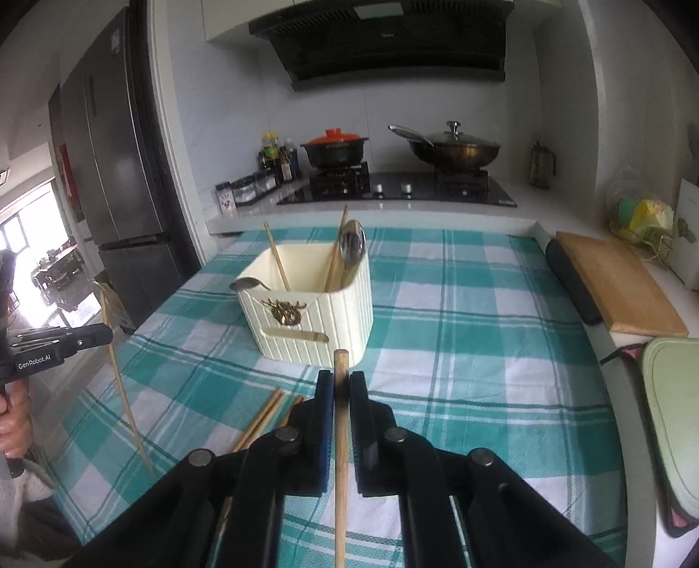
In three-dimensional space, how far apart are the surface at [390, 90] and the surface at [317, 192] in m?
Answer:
about 0.594 m
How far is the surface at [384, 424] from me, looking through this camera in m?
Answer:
about 0.085 m
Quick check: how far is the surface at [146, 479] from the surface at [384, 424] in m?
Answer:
about 0.360 m
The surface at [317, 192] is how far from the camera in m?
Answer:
about 0.966 m
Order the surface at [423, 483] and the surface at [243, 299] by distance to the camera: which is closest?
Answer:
the surface at [423, 483]
